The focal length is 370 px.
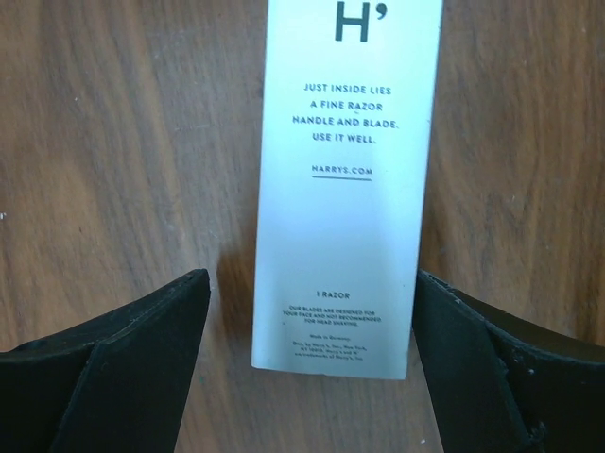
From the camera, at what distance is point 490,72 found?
15.1cm

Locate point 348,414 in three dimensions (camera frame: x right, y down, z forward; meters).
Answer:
(0.018, 0.085, 0.172)

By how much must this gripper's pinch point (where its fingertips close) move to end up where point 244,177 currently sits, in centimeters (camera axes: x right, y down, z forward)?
(-2.7, -4.1, 1.0)

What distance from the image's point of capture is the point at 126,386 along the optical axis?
0.084 metres

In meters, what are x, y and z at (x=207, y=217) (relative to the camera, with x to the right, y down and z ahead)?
(-0.045, -0.007, 0.162)

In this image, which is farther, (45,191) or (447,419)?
(45,191)

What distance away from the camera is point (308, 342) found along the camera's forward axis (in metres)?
0.130

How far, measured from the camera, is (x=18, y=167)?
0.162 m

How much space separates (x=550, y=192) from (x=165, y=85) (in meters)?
0.169

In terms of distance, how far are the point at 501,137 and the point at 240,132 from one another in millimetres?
109

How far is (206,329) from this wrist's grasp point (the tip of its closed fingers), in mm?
56

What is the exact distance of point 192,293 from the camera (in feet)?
0.426

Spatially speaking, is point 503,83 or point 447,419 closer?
point 447,419

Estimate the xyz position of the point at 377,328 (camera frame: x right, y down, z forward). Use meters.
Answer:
(0.023, 0.033, 0.129)

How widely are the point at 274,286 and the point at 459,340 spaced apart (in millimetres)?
61

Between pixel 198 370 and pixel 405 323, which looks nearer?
pixel 405 323

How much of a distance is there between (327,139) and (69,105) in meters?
0.118

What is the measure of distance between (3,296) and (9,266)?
0.015 metres

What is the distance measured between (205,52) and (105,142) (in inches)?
2.29

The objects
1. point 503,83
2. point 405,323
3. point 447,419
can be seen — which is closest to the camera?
point 447,419

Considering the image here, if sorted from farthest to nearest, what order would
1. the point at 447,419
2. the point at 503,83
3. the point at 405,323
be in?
the point at 503,83 > the point at 405,323 > the point at 447,419

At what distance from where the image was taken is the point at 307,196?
4.90 inches

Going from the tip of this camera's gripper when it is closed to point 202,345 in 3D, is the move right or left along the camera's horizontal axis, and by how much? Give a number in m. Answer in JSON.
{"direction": "left", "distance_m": 0.048}

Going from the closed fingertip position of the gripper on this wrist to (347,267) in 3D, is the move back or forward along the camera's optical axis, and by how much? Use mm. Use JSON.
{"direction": "back", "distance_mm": 23}

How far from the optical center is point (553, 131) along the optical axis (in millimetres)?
153

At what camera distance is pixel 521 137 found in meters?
0.153

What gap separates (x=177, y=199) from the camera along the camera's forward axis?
0.531 feet
